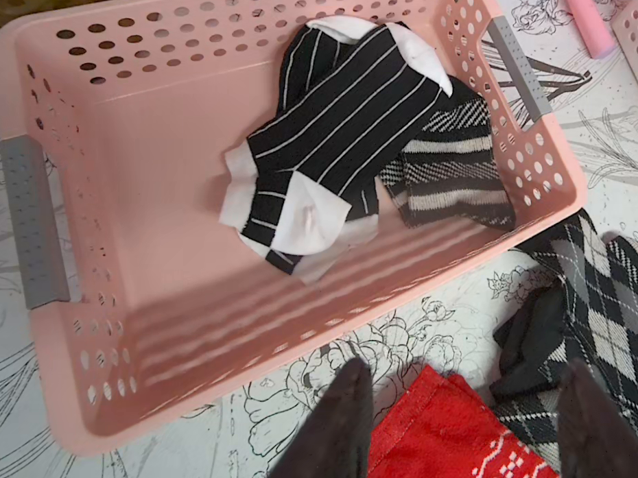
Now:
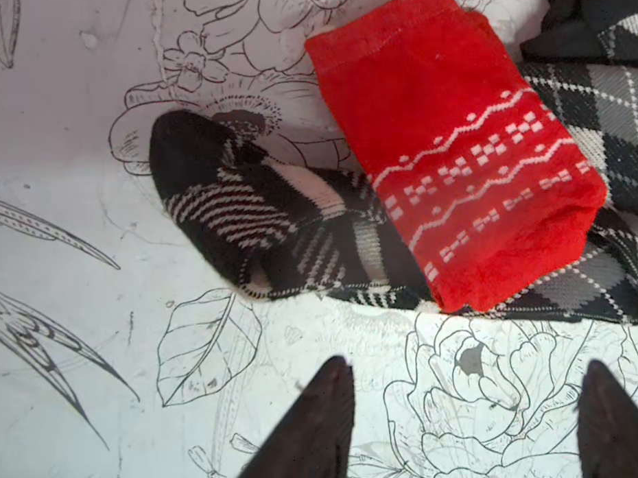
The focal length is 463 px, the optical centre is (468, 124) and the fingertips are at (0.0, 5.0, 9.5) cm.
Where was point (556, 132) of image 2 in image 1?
[533, 461]
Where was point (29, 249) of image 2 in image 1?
out of view
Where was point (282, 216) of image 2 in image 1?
out of view
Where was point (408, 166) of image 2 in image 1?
out of view
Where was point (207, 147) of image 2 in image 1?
out of view
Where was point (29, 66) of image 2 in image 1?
out of view
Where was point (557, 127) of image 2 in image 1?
[532, 457]
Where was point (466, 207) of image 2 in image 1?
out of view
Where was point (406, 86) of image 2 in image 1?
[426, 463]
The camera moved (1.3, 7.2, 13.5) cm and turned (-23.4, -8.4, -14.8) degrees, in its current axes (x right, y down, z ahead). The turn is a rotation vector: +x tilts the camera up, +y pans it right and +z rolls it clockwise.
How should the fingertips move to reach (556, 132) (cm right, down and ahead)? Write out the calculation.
Match in image 1: (533, 461)
Lens distortion: small, but non-square pixels can throw off triangulation
Depth by eye ≈ 19.0 cm
Right of the camera = (x − centre x) × depth ÷ focal length = (556 − 468) × 19.0 ÷ 463 = 3.6 cm
Down from the camera = (y − centre y) × depth ÷ focal length = (132 − 124) × 19.0 ÷ 463 = 0.3 cm
From the fingertips = (right, down, depth) − fingertips = (3.6, 0.3, 19.0) − (0.0, 5.0, 9.5) = (3.6, -4.7, 9.5) cm
Is that point where the fingertips would close? no
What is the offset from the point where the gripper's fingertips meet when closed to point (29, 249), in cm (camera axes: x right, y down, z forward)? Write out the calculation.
Match in image 1: out of view, so can't triangulate
Depth by eye ≈ 18.9 cm
Right of the camera ≈ -18.0 cm
Down from the camera ≈ 4.8 cm
From the fingertips = (right, down, depth) − fingertips = (-18.0, 4.8, 18.9) − (0.0, 5.0, 9.5) = (-18.0, -0.2, 9.4) cm
Is that point where the fingertips would close? no
